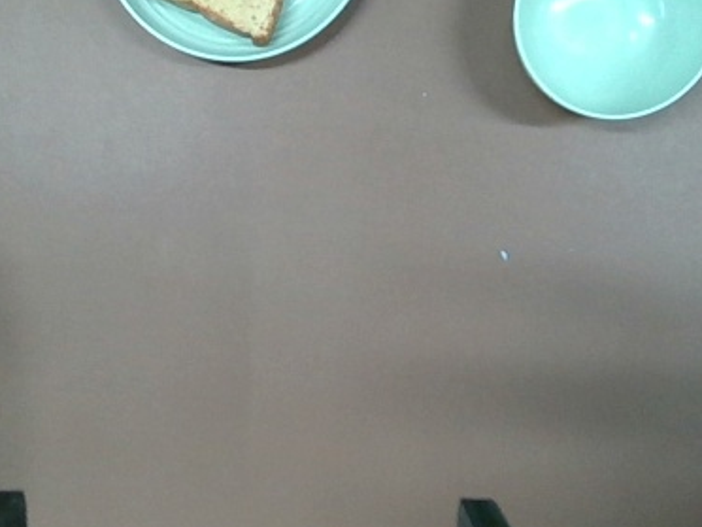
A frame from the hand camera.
The surface at (x=519, y=214) is at a depth of 56 centimeters.
As far as I can tell, the surface at (x=518, y=144) is 55 centimeters from the camera.
The estimated depth of the surface at (x=512, y=507) from the camera is 58 centimeters.
